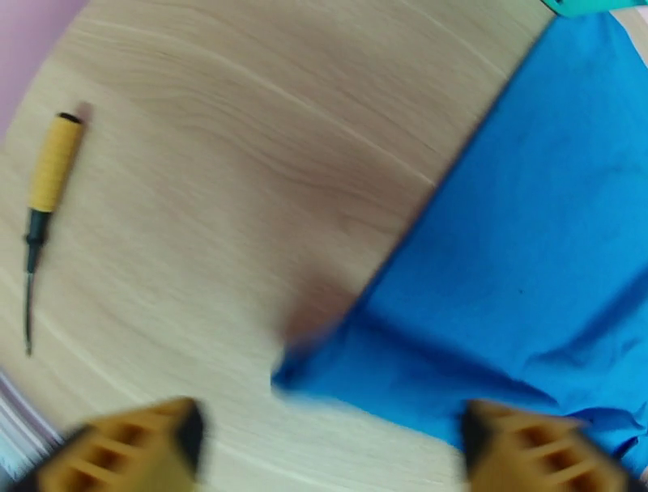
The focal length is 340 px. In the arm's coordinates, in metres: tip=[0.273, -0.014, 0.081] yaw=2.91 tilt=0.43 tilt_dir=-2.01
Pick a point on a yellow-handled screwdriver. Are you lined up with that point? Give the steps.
Yellow-handled screwdriver: at (44, 190)
Spot straight below the gripper: (317, 343)
Gap right in the image ≈ -0.152 m
Gap up in the image ≈ 0.079 m
Image right, in the arm's axes = (cos(yaw), sin(yaw)) = (cos(2.91), sin(2.91)) = (-0.973, 0.230)
Image up, in the arm's axes = (-sin(yaw), cos(yaw)) = (-0.230, -0.973)
Move = gap right * image right + gap up * image up = -0.152 * (-0.973, 0.230) + 0.079 * (-0.230, -0.973) = (0.130, -0.112) m
Goal = tip + move = (0.273, -0.014) + (0.130, -0.112) = (0.403, -0.126) m
Length of the move = sqrt(0.130^2 + (-0.112)^2) = 0.172 m
Lined up (within 0.02 m)? 0.172 >= 0.02, so no
